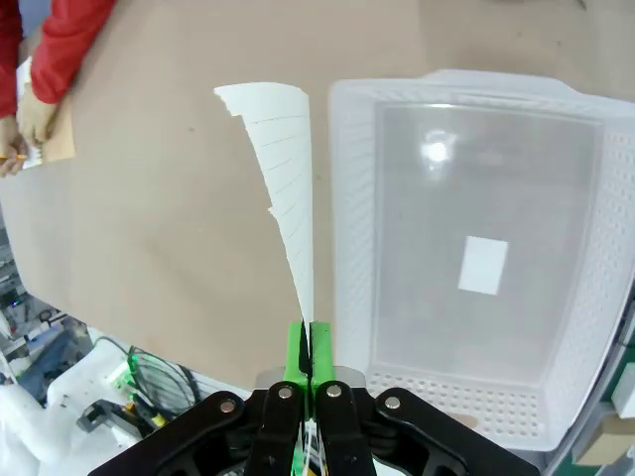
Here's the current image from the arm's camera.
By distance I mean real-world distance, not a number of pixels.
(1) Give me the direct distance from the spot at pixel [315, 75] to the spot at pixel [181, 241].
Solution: roughly 25.3 centimeters
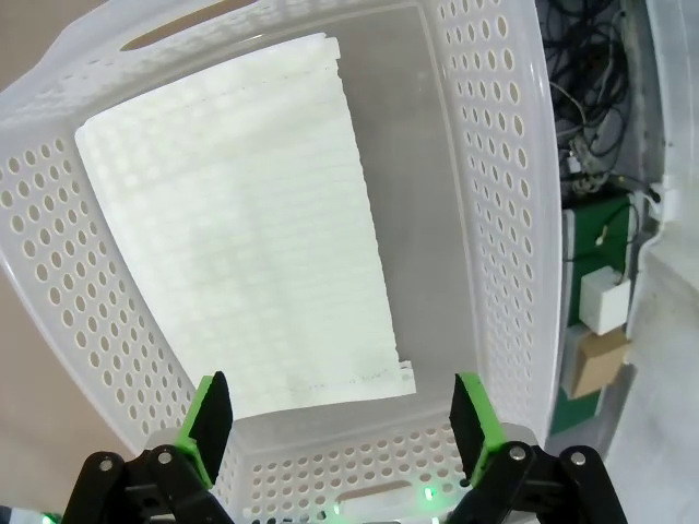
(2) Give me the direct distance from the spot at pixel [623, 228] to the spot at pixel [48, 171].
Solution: roughly 126.6 centimeters
